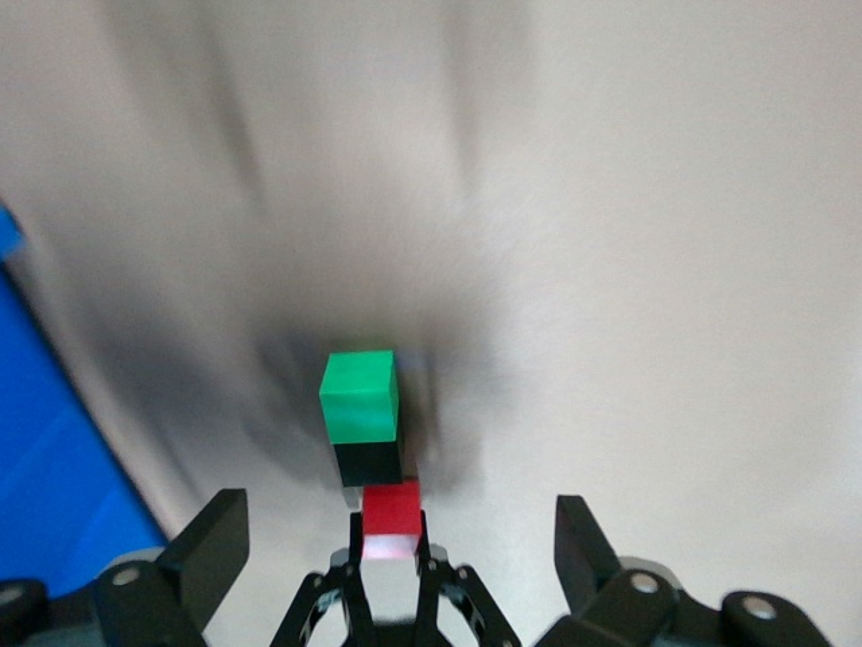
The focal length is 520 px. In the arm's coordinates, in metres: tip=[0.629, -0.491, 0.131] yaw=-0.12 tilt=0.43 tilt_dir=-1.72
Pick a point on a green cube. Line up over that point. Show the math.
Green cube: at (357, 387)
Where the gripper would land: (415, 343)
Offset right in the image ≈ -0.026 m
Offset up in the image ≈ -0.004 m
Image right, in the arm's axes = (cos(yaw), sin(yaw)) = (cos(-0.12), sin(-0.12)) = (0.993, -0.120)
Image up, in the arm's axes = (-sin(yaw), cos(yaw)) = (0.120, 0.993)
Move = offset right × image right + offset up × image up = -0.026 × (0.993, -0.120) + (-0.004) × (0.120, 0.993) = (-0.026, -0.001) m
Target = tip + move = (0.629, -0.491) + (-0.026, -0.001) = (0.603, -0.492) m
Length of the move = √((-0.026)² + (-0.001)²) = 0.026 m
Lined up before the move (within 0.02 m)? 0.026 ≥ 0.02, so no
